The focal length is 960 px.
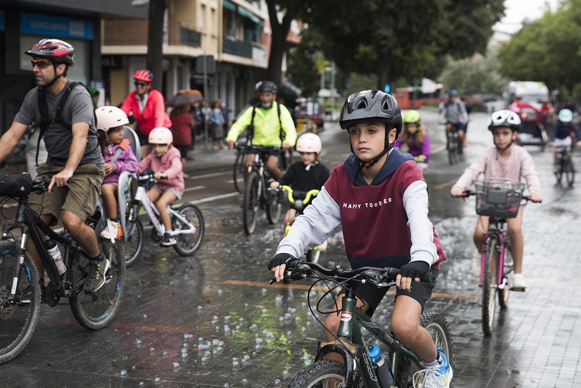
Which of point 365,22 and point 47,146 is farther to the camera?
point 365,22

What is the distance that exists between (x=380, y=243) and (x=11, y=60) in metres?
23.7

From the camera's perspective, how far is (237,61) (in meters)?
54.4

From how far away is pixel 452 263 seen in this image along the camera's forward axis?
1045 cm

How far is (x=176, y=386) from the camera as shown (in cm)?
565

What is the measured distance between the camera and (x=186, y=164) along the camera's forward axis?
2535cm

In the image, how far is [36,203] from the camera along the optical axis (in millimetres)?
6479

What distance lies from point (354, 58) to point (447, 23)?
881 centimetres

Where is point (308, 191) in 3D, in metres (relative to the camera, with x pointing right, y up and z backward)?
(0.18, 0.02, -9.63)

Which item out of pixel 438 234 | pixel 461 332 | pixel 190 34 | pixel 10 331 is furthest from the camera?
pixel 190 34

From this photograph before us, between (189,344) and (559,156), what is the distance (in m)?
15.8

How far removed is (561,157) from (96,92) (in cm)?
1001

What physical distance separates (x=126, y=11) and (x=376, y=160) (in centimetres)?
2652

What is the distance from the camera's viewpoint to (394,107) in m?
4.08

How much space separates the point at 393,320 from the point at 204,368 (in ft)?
7.59

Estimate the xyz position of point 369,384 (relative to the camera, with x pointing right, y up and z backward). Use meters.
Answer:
(0.31, -0.76, -3.83)

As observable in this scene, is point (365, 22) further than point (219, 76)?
No

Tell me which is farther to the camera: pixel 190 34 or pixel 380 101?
pixel 190 34

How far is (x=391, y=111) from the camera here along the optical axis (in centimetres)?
406

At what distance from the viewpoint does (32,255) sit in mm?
6426

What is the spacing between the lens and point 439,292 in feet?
29.0

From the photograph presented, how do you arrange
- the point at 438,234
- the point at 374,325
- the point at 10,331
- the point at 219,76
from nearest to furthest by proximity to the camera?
the point at 374,325 < the point at 10,331 < the point at 438,234 < the point at 219,76

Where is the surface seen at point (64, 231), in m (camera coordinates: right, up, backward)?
(-1.60, -0.27, -6.77)
